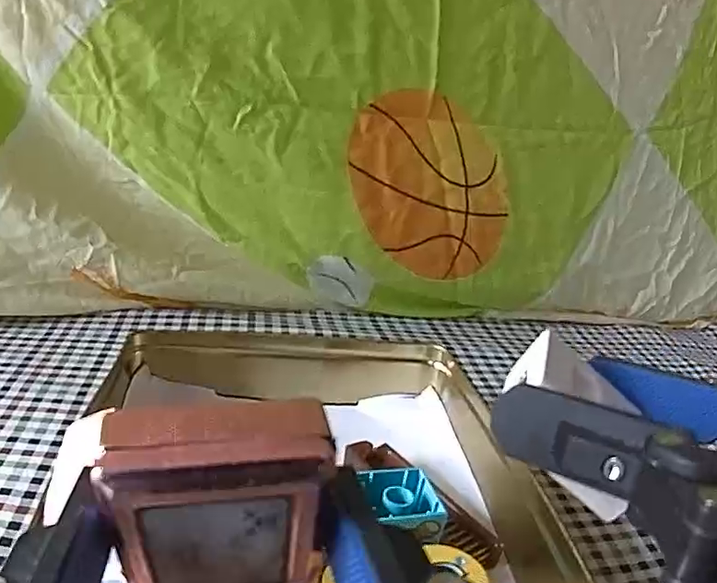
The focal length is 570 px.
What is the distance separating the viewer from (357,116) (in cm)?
43.2

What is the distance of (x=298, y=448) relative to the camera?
0.298ft

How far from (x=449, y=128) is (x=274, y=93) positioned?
148 mm

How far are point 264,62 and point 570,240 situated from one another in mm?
325

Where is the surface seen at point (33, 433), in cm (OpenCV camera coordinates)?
(-18.6, 8.2, 27.9)

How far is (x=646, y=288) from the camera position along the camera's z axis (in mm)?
578

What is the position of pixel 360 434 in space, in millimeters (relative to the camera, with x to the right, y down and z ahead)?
(3, 84, 328)

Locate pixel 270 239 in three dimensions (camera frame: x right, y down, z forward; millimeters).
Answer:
(-72, -43, 460)

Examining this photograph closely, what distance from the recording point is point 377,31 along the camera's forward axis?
1.359 feet

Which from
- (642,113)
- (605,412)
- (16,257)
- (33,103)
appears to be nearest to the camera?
(605,412)

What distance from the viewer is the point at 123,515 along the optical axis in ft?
0.277

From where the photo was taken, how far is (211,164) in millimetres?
420

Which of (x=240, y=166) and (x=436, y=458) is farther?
(x=240, y=166)

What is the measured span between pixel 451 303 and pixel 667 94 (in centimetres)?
33.7

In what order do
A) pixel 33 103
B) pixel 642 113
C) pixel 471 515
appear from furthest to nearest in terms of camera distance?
pixel 642 113 → pixel 33 103 → pixel 471 515

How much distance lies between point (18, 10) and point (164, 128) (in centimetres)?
15.2

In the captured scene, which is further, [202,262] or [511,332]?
[511,332]

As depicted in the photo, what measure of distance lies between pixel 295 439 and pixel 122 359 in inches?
9.10

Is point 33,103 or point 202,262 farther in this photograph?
point 202,262

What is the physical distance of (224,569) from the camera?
0.095 meters

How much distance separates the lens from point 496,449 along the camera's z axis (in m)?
0.265

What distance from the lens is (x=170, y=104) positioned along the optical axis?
39.2 cm

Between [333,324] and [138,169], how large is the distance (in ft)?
0.688
